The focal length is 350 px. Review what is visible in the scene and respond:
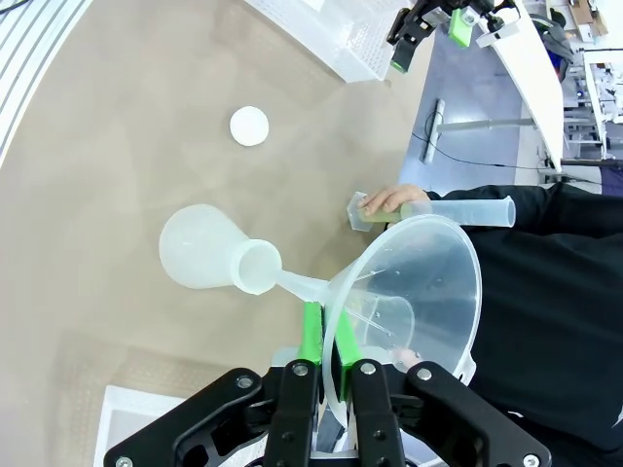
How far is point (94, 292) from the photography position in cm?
35.7

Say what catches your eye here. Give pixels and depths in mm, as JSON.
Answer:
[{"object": "funnel", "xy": [414, 277], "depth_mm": 201}]

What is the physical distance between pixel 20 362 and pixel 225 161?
1.220 ft

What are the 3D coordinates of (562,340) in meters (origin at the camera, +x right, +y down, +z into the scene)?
(0.356, 0.142, 0.401)

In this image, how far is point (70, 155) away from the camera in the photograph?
32.5 centimetres

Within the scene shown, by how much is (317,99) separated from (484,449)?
53.3 cm

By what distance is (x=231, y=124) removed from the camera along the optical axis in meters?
0.437

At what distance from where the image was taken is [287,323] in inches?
20.86

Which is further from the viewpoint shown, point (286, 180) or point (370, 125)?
point (370, 125)

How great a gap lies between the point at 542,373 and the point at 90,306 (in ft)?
1.983

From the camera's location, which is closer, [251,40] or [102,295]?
[102,295]

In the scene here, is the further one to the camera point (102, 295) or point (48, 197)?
point (102, 295)

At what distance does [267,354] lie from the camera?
1.684 ft

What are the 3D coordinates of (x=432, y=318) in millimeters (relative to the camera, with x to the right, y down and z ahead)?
(72, 47, 201)

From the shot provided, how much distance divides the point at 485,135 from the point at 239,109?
2.842m

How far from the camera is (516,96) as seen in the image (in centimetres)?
309.3

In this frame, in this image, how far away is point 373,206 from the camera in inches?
19.51

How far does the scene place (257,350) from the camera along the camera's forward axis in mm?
502
